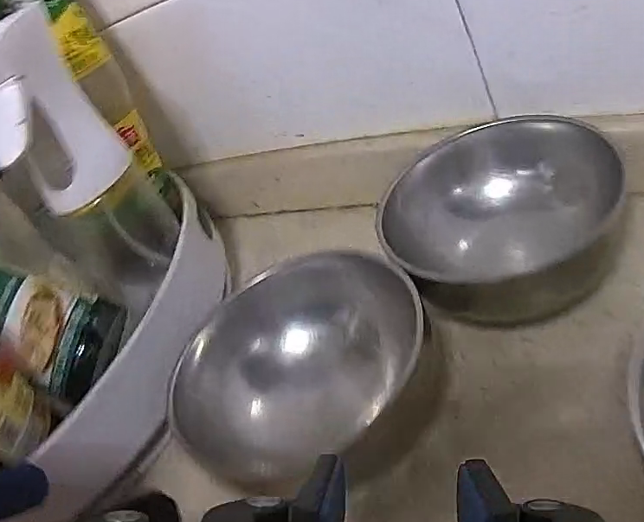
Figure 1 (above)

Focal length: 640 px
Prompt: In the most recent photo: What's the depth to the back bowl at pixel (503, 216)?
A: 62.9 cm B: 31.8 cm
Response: B

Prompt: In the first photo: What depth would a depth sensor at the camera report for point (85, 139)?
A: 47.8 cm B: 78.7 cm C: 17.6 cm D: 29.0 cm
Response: D

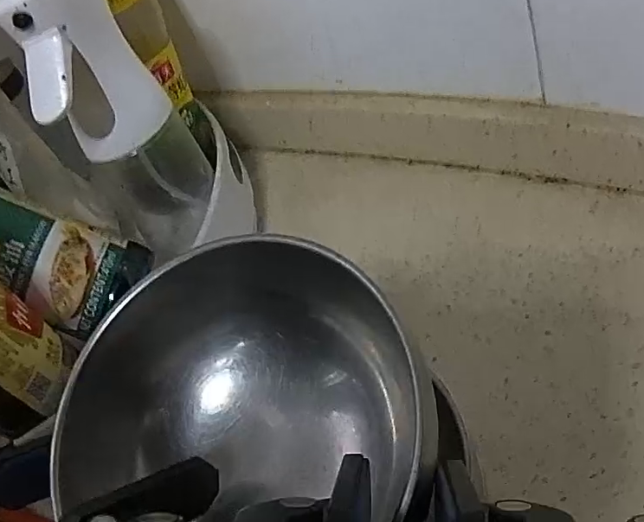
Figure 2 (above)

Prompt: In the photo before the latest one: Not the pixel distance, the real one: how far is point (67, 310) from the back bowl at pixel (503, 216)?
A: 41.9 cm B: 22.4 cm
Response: B

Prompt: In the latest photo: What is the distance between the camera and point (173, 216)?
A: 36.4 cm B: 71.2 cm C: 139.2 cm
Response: A

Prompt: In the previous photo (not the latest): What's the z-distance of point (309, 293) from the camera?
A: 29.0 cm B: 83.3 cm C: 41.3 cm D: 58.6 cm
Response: A

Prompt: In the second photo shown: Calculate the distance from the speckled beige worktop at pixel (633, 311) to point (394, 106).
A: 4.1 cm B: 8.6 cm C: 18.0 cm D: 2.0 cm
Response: C

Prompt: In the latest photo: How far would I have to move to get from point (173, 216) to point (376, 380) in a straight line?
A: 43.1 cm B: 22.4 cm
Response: B

